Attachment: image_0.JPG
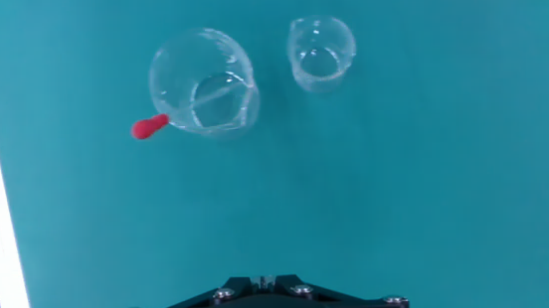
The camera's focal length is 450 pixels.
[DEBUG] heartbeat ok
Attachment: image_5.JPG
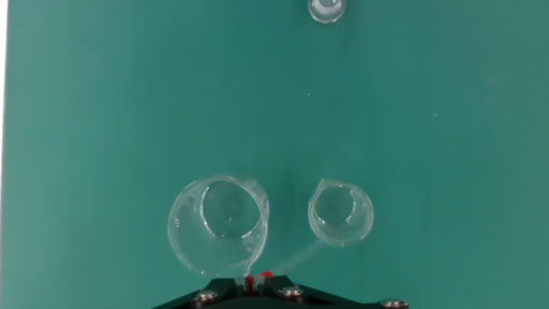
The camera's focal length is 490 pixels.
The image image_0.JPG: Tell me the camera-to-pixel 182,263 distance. Roughly 47.6 centimetres from the viewpoint.
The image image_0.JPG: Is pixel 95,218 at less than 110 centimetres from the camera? Yes
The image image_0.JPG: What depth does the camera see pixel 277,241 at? About 47.1 centimetres from the camera.
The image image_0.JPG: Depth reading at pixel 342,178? About 47.1 centimetres from the camera.
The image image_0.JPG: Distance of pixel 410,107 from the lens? Approximately 47.0 centimetres.
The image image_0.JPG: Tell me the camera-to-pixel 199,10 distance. It's 49.3 centimetres away.
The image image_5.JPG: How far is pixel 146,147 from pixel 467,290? Just about 37.2 centimetres.
